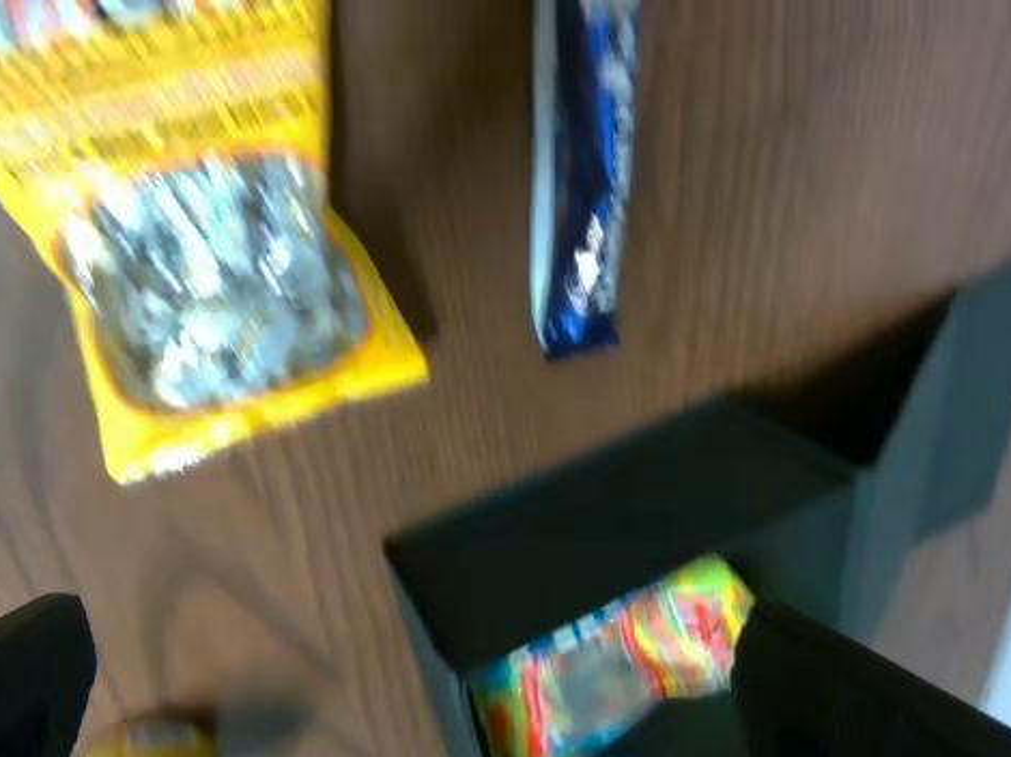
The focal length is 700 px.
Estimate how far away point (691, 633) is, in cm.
35.1
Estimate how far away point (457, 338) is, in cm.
27.4
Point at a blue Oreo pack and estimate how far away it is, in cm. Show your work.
Position in the image: (566, 211)
Endpoints: (534, 178), (631, 180)
Size in the image = sqrt((631 - 534)**2 + (180 - 178)**2) = 97 px
Physical size ~ 3.5 cm
Depth = focal length * physical size / size in the image = 700 * 3.5 / 97 = 25.3 cm
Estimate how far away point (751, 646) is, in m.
0.092
